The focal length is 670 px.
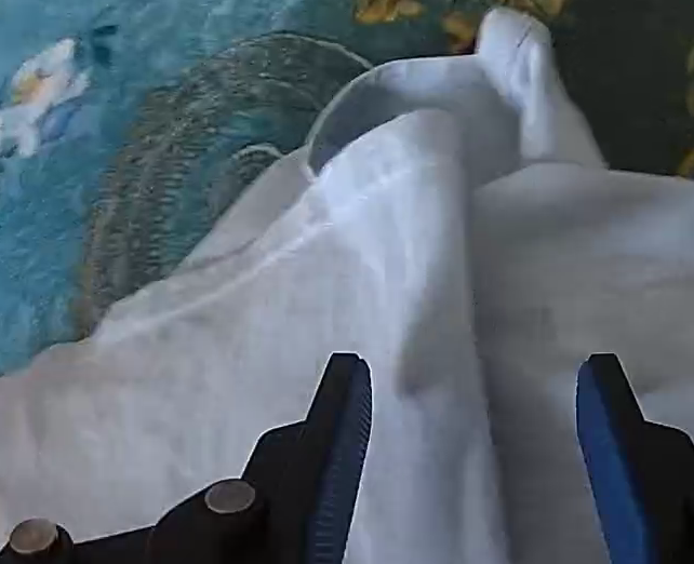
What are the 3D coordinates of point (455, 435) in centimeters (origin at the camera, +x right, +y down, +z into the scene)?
(2.2, 3.3, 13.6)

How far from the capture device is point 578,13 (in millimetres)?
202

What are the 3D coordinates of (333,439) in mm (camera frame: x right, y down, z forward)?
(-2, 23, 96)

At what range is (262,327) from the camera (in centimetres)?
18.6

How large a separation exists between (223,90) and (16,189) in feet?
0.475

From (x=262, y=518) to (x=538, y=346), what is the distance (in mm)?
86

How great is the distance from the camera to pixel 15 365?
0.279 m

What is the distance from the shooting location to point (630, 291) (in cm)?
14.3

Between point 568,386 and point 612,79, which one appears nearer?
point 568,386

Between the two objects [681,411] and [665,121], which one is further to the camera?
[665,121]

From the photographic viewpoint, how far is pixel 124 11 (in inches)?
13.38

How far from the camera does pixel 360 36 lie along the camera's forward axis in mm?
244

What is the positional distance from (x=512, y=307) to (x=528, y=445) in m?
0.033

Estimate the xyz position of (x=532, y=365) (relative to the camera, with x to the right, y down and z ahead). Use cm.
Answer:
(4.1, 1.9, 14.4)

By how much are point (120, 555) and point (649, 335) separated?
0.115 metres

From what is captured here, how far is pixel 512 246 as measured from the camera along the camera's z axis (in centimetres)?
15.7

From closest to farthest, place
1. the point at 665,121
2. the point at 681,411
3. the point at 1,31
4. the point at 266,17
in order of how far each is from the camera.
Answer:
1. the point at 681,411
2. the point at 665,121
3. the point at 266,17
4. the point at 1,31

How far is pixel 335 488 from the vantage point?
9.3 centimetres

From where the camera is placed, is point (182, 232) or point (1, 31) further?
point (1, 31)

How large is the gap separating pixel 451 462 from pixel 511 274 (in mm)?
48

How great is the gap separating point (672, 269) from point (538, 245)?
3.3 centimetres

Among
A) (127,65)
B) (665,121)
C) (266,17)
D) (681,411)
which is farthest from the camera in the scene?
(127,65)

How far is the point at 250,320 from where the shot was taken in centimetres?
19.0
